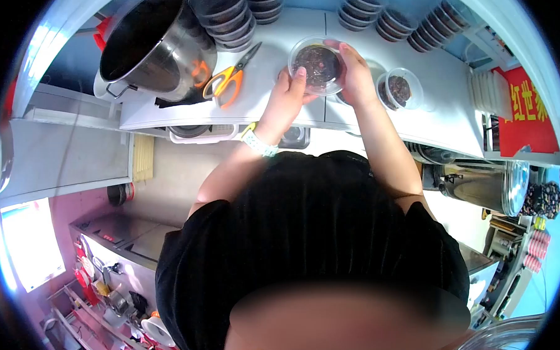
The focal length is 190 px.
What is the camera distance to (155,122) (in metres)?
0.502

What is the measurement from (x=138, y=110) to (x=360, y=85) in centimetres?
64.0

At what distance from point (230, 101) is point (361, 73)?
32.7 centimetres

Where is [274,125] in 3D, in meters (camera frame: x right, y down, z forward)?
(-0.010, -0.081, 0.309)

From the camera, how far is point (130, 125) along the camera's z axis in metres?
0.503

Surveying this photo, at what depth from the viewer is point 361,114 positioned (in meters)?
0.309

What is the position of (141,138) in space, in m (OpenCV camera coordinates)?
(-1.107, -0.296, 1.215)

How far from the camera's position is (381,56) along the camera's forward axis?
1.365ft

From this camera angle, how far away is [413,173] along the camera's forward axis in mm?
304

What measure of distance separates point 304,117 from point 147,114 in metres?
0.493

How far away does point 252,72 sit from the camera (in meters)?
0.453

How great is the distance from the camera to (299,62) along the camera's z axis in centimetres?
30.9

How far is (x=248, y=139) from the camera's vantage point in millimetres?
323

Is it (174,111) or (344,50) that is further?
(174,111)

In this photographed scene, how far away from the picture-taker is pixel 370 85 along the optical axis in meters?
0.274

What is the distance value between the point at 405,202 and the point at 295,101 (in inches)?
10.25

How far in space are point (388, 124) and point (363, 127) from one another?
0.050m

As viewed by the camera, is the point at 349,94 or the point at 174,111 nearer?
the point at 349,94

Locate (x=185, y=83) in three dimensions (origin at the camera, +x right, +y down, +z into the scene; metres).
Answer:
(-0.266, -0.257, 0.443)

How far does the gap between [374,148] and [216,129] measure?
2.538 ft
